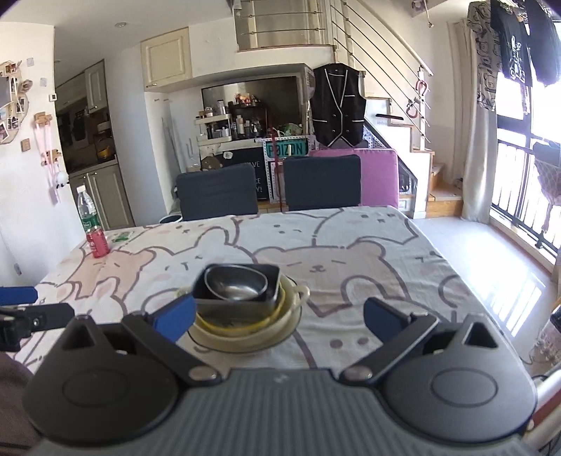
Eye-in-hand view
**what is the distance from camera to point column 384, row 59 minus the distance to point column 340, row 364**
Relative to the camera, point column 384, row 59 is deeper than point column 340, row 364 by 1.42 m.

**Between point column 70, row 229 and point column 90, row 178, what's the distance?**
The direct distance between point column 70, row 229 and point column 90, row 178 works out to 1.49 m.

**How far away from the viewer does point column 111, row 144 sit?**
Seen from the camera, point column 111, row 144 lies at a depth of 2.16 m.

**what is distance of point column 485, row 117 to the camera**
Relative to the camera, point column 485, row 117 sits at a depth of 1.83 m.

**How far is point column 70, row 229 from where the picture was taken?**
Judging by eye, point column 70, row 229 is 1.17 m from the camera.

